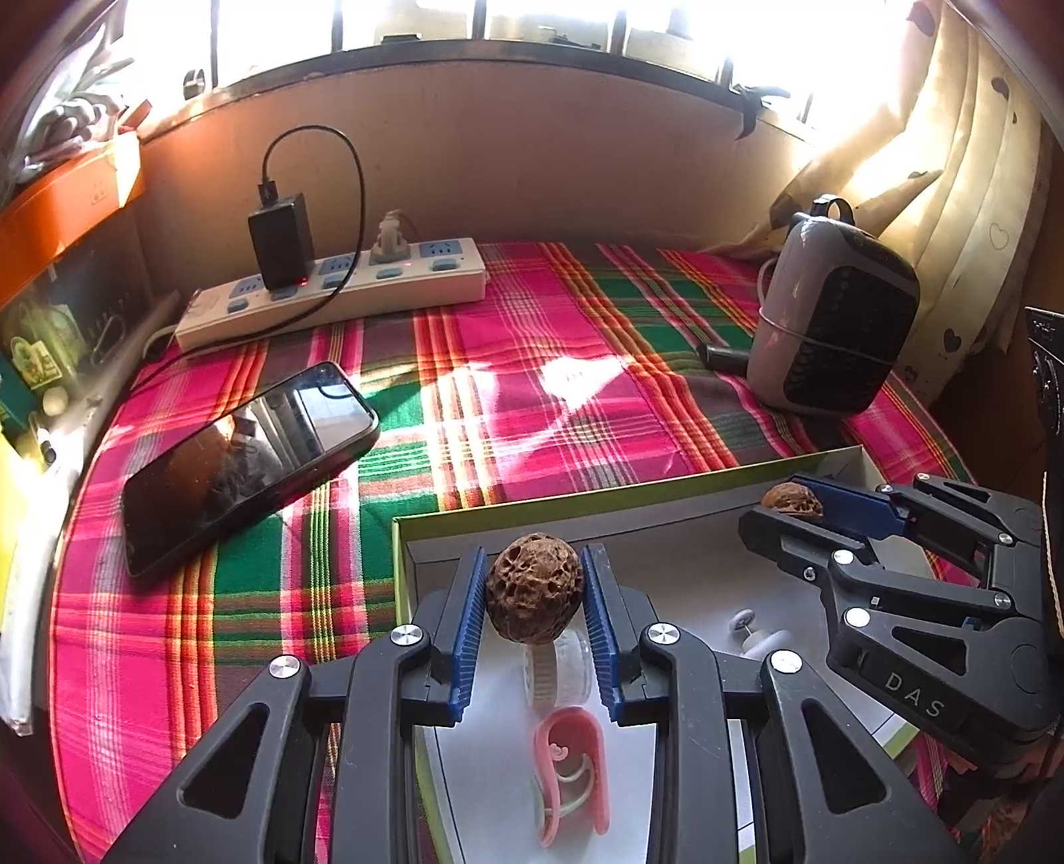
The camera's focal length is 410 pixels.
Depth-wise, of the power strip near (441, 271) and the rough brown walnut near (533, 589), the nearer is the rough brown walnut.
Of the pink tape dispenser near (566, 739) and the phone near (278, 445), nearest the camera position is the pink tape dispenser.
